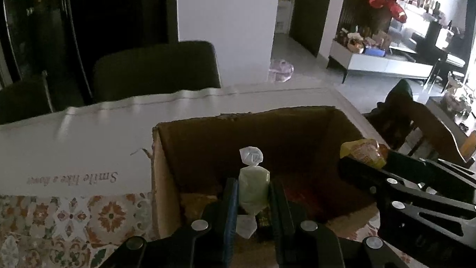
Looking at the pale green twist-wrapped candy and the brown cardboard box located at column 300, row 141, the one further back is the brown cardboard box.
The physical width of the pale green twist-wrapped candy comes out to 1.7 cm.
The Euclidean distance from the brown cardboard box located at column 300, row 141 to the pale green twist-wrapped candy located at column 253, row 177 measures 18.7 cm.
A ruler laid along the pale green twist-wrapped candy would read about 4.1 cm.
